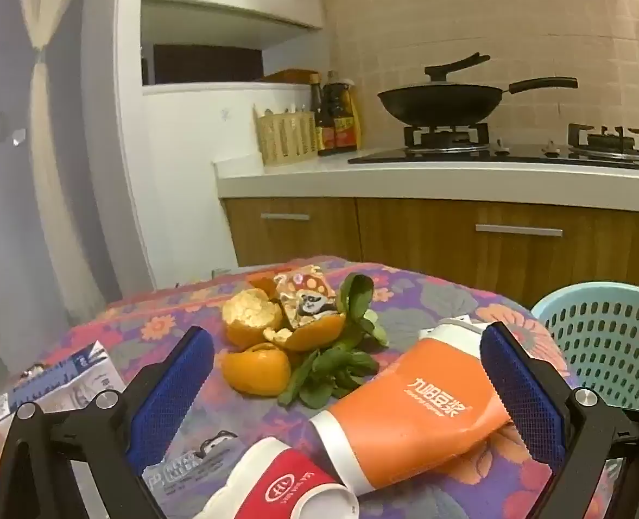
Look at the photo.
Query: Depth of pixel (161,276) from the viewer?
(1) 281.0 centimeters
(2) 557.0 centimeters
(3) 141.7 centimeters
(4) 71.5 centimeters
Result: (4) 71.5 centimeters
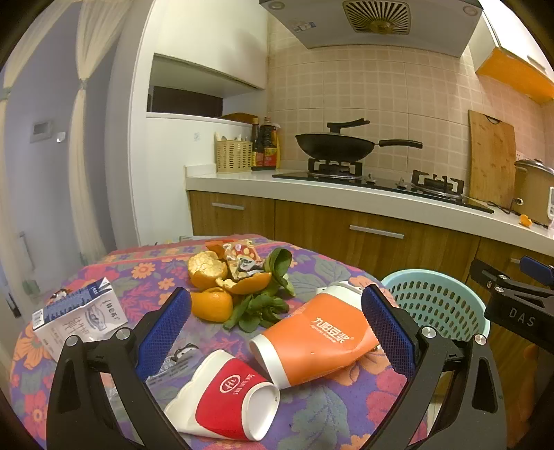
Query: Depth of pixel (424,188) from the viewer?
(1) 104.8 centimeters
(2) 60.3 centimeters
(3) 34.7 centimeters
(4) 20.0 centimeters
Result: (2) 60.3 centimeters
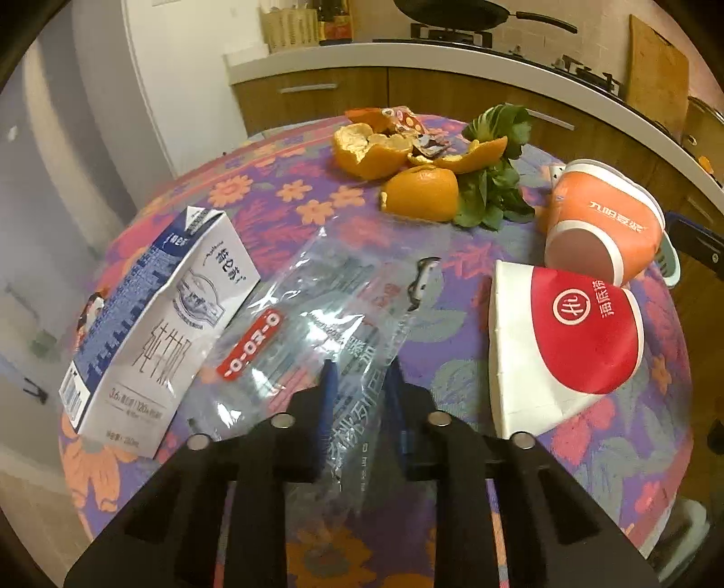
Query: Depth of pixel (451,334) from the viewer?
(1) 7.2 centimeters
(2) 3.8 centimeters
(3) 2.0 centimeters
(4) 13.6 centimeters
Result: (4) 13.6 centimeters
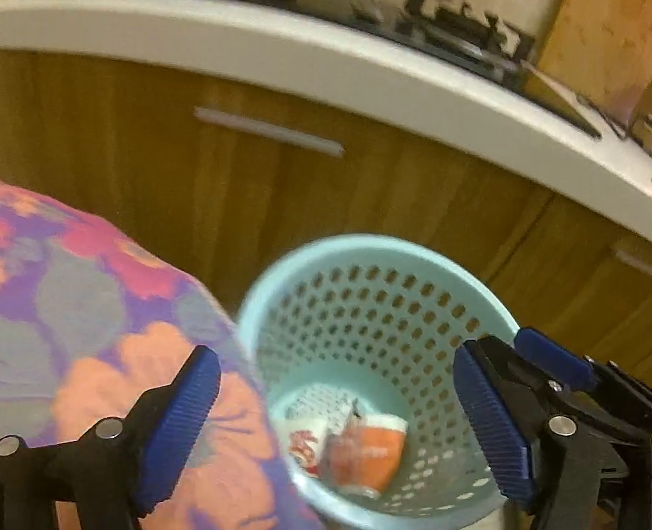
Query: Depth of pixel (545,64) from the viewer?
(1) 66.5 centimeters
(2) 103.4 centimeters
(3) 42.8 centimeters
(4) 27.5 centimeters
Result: (1) 66.5 centimeters
